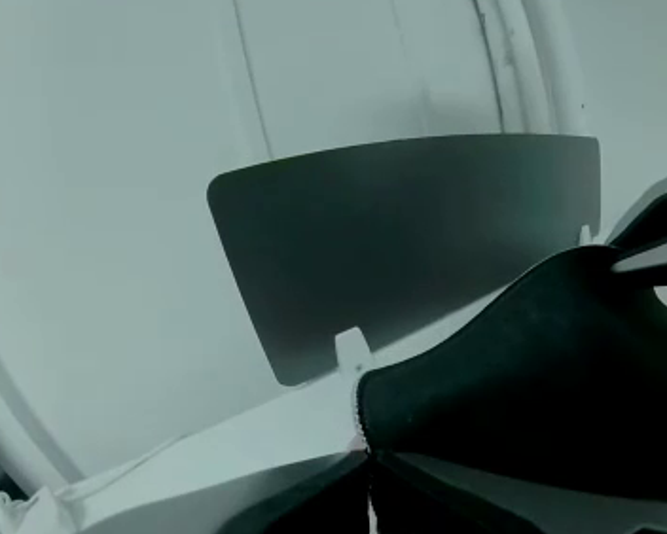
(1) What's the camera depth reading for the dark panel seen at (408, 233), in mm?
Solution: Maybe 336 millimeters.
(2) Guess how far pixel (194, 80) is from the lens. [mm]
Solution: Approximately 337 millimeters.
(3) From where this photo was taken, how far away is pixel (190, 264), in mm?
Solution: That's 362 millimeters.
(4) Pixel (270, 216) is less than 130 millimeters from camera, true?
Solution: No.
